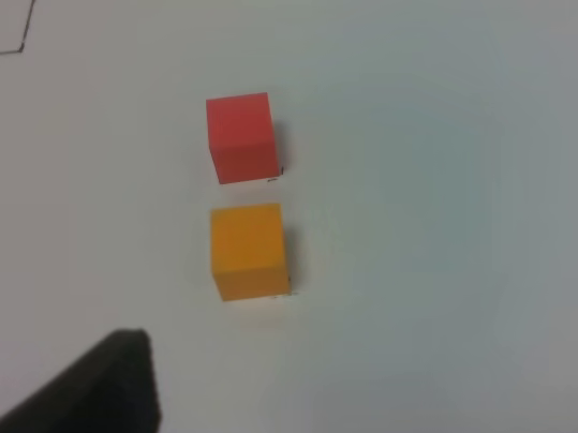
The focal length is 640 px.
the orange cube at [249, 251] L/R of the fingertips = left
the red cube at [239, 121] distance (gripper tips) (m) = 0.300
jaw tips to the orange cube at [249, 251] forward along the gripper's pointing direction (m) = 0.215
